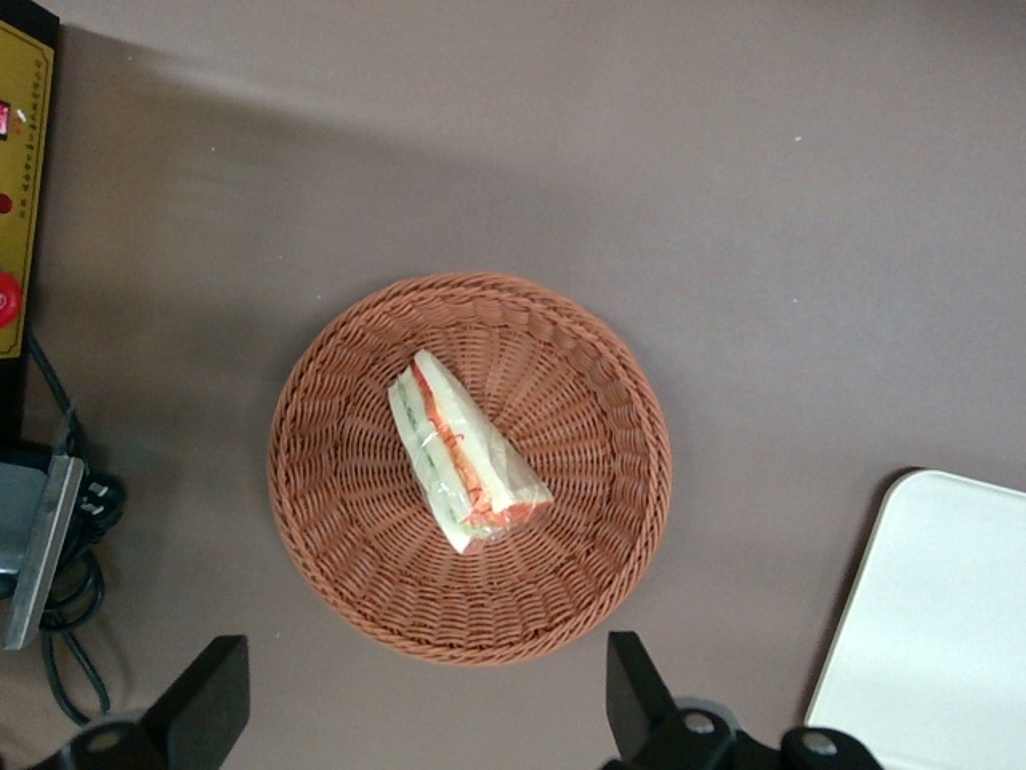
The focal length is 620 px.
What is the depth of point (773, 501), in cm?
50.4
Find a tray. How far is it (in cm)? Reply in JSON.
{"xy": [938, 628], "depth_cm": 51.3}
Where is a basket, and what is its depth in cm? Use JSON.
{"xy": [331, 480], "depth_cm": 49.4}
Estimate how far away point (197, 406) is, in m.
0.504
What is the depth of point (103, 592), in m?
0.527
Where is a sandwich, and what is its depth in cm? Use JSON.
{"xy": [464, 453], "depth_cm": 40.1}
